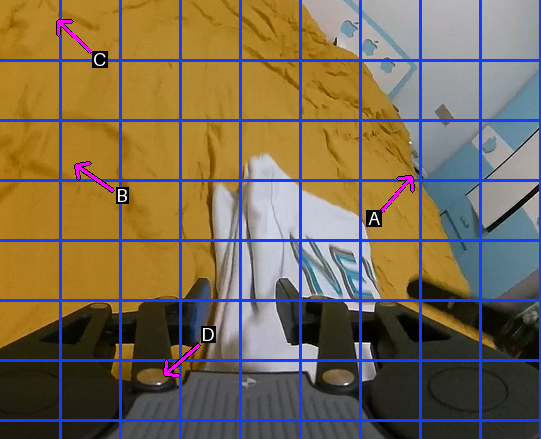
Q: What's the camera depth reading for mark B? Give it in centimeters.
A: I'd estimate 23.6 centimetres.
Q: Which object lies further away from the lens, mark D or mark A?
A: Mark A is the farther one.
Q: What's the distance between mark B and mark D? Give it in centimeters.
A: roughly 24.3 centimetres
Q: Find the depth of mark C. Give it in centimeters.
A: 33.4 centimetres.
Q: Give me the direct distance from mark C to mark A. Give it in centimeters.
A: Estimated: 136.0 centimetres.
